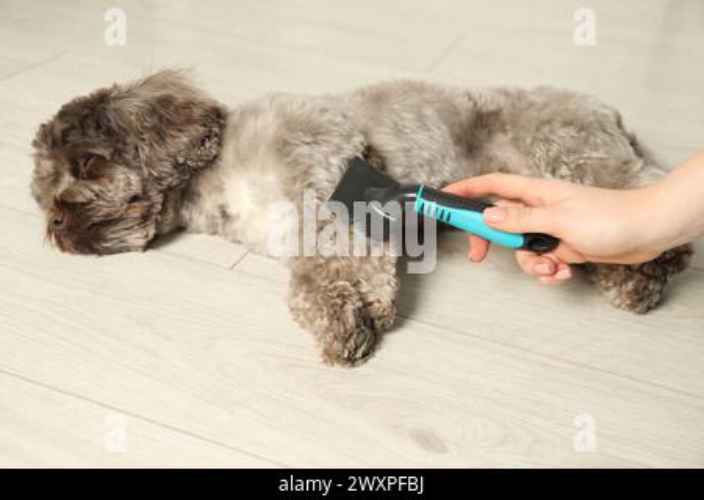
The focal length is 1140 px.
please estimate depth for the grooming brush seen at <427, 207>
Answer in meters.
0.804
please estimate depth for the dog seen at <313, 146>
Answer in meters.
0.862
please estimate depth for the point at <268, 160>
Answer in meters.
0.870
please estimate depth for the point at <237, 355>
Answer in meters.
0.799
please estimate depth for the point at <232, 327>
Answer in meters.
0.825
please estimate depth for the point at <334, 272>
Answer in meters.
0.832
